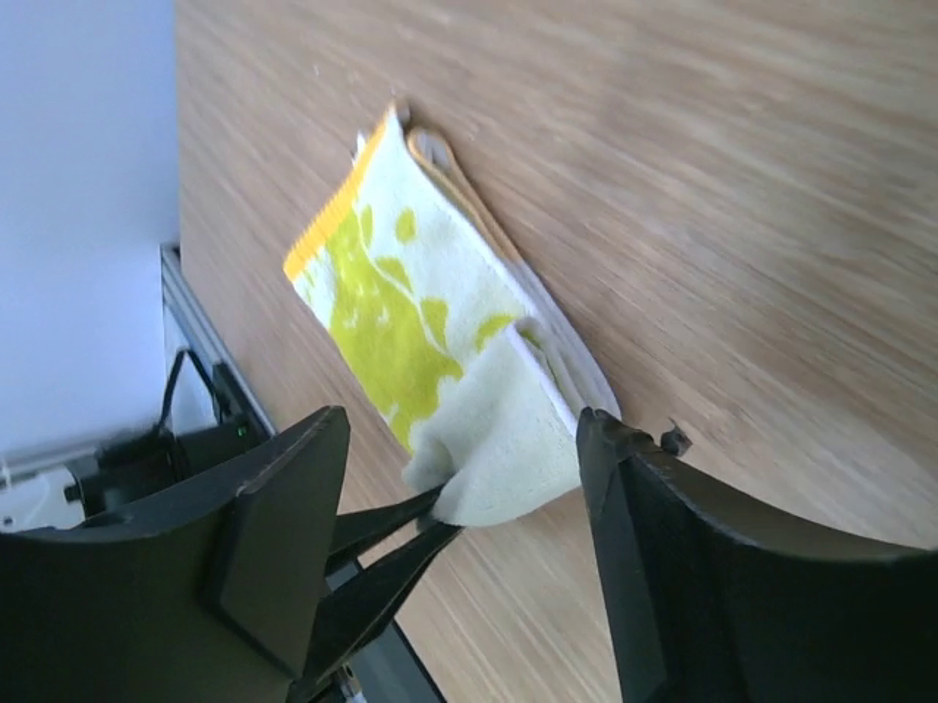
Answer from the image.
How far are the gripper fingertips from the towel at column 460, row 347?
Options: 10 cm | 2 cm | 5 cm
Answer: 10 cm
